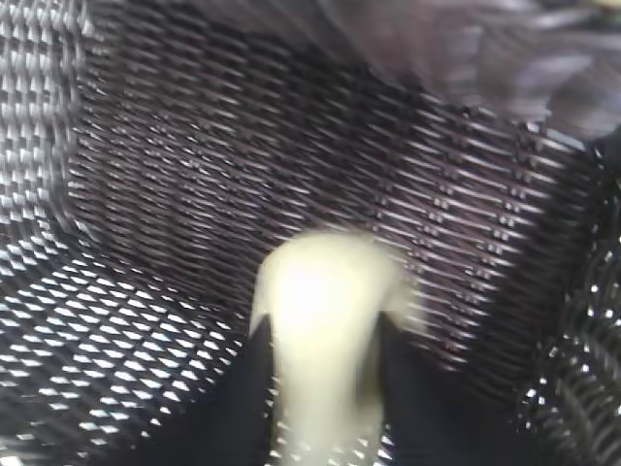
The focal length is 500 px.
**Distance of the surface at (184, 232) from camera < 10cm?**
No.

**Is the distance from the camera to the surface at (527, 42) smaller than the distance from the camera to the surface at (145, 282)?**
Yes.

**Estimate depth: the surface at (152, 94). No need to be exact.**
Roughly 24cm.

